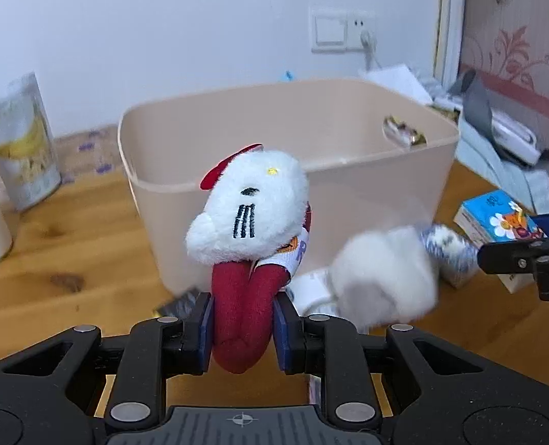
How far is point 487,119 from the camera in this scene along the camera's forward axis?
614 mm

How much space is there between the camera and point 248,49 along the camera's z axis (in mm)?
677

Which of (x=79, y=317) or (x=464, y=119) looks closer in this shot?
(x=79, y=317)

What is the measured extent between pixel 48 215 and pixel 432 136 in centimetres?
44.4

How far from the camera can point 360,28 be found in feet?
2.451

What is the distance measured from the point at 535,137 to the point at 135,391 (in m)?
0.909

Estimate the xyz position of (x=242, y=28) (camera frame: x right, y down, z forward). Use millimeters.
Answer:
(-56, -364, 648)

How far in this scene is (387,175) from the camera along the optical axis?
0.915ft

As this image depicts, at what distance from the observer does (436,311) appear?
0.981 ft

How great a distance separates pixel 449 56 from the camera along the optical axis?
0.855 meters

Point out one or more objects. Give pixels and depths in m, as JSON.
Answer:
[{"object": "white plush cat toy", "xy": [248, 207], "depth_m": 0.148}, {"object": "beige bin", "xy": [371, 176], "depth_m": 0.272}]

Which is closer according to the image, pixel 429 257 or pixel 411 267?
pixel 411 267

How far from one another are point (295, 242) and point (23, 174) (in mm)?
407

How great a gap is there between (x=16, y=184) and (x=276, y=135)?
33.2 centimetres

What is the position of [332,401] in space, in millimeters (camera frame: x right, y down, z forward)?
(12, 34, 67)

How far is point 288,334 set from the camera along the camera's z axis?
0.108 m

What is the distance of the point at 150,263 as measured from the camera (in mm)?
344
